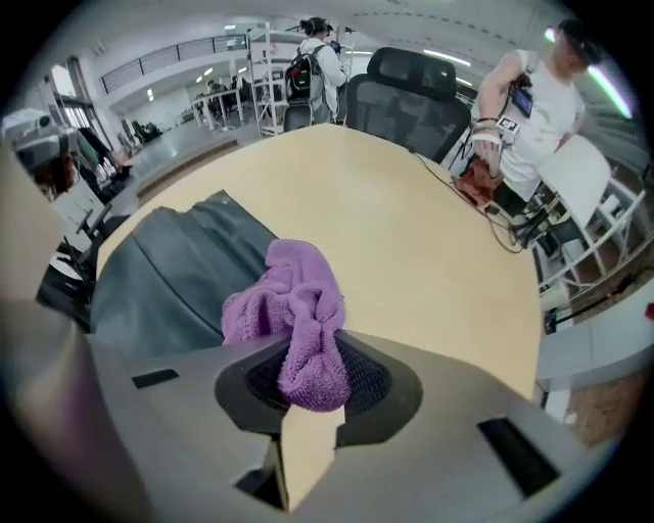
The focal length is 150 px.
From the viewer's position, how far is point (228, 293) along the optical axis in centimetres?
15.7

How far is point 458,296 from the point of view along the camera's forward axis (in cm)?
19.6

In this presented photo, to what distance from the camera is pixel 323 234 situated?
0.240 meters

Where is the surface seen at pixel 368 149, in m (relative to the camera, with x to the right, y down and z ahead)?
(0.150, -0.362, 0.445)

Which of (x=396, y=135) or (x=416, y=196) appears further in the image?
(x=396, y=135)

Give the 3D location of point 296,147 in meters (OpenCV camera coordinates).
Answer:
(-0.085, -0.348, 0.424)

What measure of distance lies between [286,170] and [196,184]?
0.805ft

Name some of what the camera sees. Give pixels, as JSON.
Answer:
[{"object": "backpack", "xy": [173, 275]}, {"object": "cloth", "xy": [297, 305]}]

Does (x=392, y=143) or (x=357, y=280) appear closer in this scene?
(x=357, y=280)

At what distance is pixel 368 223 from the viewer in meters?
0.259

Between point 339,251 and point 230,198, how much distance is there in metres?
0.230

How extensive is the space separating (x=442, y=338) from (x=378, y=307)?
0.343 ft

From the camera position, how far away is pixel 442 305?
0.616ft

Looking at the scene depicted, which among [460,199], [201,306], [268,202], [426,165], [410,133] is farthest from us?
[410,133]

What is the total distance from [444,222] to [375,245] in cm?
19.3

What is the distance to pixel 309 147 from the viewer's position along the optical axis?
1.399 ft

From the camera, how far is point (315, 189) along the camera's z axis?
0.303 meters

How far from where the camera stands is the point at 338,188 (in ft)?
1.013
